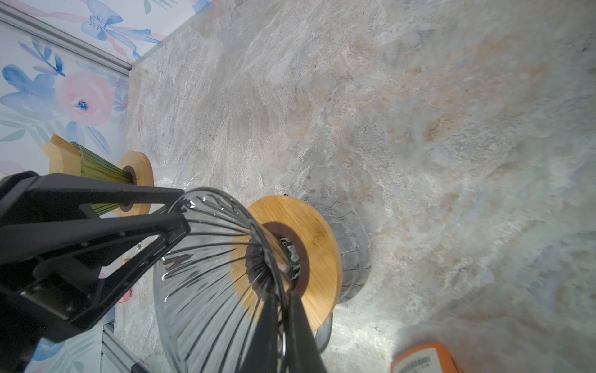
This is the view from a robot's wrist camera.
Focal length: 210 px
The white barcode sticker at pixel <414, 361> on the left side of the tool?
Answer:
no
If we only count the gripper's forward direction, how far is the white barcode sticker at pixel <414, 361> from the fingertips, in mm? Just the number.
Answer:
33
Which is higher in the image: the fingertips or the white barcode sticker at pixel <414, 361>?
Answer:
the fingertips
